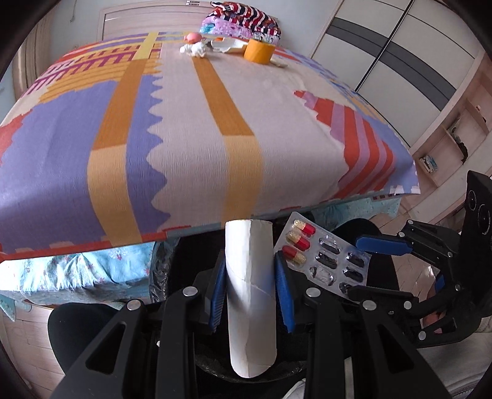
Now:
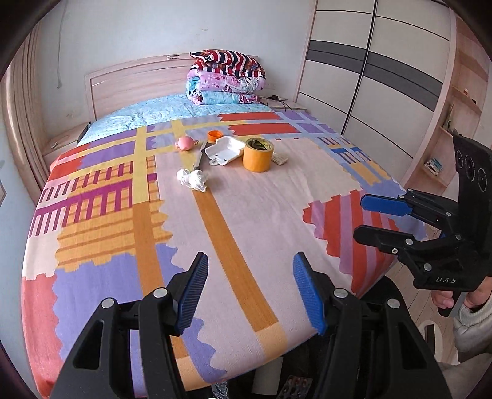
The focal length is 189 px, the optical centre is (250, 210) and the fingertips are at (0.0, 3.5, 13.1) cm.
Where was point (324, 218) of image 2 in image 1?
[316, 102]
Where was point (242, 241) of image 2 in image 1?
[229, 84]
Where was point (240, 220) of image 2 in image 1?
[231, 76]
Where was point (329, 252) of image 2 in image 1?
[319, 119]
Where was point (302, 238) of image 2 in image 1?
[291, 101]
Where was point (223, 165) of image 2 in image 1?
[225, 52]
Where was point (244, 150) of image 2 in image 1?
[248, 45]
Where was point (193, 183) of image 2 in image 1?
[195, 48]
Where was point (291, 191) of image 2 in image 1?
[286, 80]
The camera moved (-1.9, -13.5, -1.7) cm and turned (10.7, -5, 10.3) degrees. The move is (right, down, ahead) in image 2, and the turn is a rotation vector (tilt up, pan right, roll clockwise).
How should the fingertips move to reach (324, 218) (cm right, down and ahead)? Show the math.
Same point in image 1: (316, 102)
Lens distortion: too large to triangulate
Depth by eye ≈ 25.6 cm
Right of the camera ≈ 10.5 cm
Down from the camera ≈ 1.2 cm
Offset = (right, down, depth) - fingertips = (10.5, 1.2, 25.6) - (0.0, 3.5, 13.1) = (10.5, -2.3, 12.5) cm
Between the fingers? no
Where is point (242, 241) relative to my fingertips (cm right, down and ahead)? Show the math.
Same point in image 1: (229, 84)
Lens distortion: too large to triangulate
Depth by eye ≈ 21.4 cm
Right of the camera = (x - centre x) × depth / focal length = (242 - 250) × 21.4 / 189 = -0.9 cm
Down from the camera = (y - centre y) × depth / focal length = (241 - 210) × 21.4 / 189 = 3.5 cm
Offset = (right, down, depth) - fingertips = (-0.9, 3.5, 21.4) - (0.0, 3.5, 13.1) = (-0.9, 0.0, 8.3) cm
Between the fingers? no
